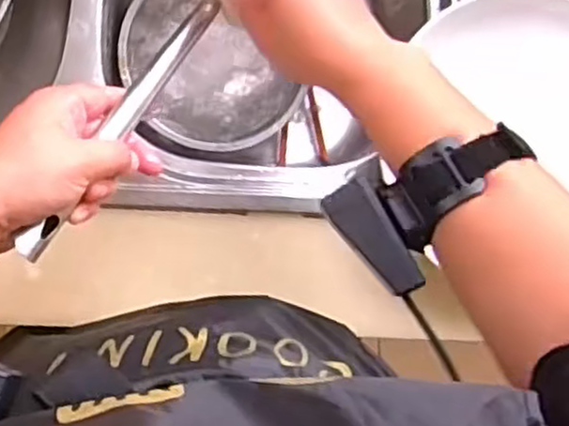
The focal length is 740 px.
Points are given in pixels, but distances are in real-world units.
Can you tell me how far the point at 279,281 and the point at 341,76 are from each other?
0.225m

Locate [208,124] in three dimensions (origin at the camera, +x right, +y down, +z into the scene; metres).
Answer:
(-0.074, -0.087, 0.710)

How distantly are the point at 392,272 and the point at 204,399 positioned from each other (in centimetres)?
17.4

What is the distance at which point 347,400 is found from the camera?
28.2 cm

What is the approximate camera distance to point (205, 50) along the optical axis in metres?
0.719

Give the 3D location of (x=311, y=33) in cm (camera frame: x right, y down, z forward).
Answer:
(1.5, -10.7, 43.4)

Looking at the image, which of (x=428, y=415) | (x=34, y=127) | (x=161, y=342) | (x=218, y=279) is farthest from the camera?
(x=218, y=279)

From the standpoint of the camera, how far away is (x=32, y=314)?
0.570m

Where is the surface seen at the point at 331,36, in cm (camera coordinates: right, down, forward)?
(2.7, -10.4, 43.1)

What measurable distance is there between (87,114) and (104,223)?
0.597 feet

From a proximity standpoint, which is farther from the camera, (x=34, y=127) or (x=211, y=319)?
(x=211, y=319)

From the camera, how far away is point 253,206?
1.990 feet

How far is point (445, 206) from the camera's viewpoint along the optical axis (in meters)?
0.399

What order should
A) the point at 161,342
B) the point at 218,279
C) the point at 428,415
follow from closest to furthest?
the point at 428,415 → the point at 161,342 → the point at 218,279

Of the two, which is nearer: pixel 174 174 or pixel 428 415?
pixel 428 415

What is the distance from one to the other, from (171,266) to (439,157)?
28.2cm

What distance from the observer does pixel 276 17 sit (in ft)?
1.457

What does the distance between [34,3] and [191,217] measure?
33.5 cm

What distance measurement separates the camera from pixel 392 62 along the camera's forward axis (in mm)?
419

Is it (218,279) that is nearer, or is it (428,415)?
(428,415)

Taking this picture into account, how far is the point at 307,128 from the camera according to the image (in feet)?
2.516

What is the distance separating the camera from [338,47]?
16.89 inches

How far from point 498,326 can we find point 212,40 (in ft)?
1.440
